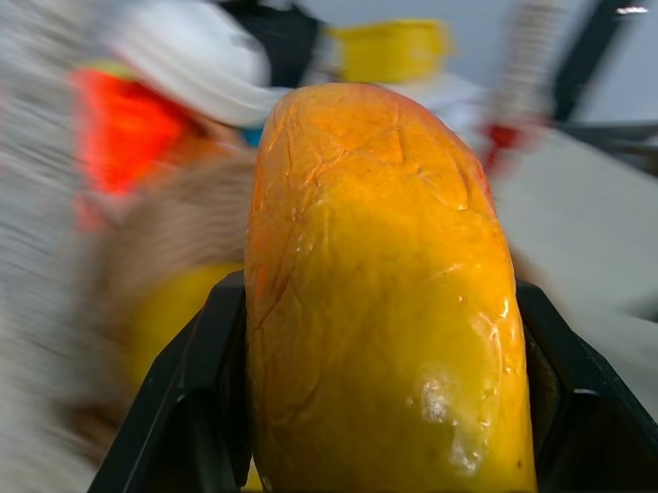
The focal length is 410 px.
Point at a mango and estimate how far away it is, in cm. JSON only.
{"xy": [387, 348], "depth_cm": 5.4}
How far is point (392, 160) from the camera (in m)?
0.07
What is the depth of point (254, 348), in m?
0.06
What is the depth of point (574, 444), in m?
0.06
